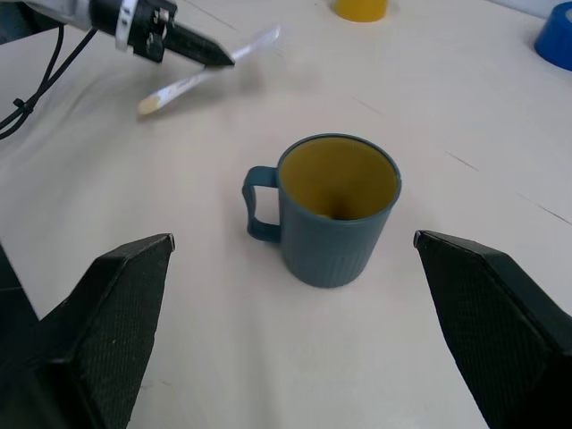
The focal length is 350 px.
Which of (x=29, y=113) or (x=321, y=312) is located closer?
(x=321, y=312)

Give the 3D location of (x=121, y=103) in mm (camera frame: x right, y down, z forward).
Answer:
(-194, -135, 425)

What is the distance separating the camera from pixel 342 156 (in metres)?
0.254

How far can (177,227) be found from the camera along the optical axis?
0.317 meters

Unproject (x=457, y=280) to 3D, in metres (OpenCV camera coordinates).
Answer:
(0.041, 0.015, 0.082)

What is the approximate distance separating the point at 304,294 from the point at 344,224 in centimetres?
8.9

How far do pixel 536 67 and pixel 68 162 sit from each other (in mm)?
594

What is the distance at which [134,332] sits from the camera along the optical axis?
0.244ft

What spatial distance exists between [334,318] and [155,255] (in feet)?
0.671

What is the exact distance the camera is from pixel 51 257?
297 millimetres

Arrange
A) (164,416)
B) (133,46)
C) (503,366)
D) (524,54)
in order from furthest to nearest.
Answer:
(524,54) > (133,46) > (164,416) > (503,366)

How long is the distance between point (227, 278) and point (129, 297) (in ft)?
0.711

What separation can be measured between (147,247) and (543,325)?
0.267 ft

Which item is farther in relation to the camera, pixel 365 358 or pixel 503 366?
pixel 365 358

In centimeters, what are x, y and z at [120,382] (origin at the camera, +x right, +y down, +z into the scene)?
(-3.1, 3.2, 6.7)

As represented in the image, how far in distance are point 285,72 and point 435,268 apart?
1.408ft

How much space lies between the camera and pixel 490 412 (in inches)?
2.71

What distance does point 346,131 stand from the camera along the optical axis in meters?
0.403

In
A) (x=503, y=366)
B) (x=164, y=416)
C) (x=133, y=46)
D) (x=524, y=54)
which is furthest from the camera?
(x=524, y=54)

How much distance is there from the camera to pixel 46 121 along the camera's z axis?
405 millimetres

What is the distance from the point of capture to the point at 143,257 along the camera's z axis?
0.268 feet

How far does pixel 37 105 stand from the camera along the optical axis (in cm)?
42.6

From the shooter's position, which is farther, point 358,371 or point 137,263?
point 358,371
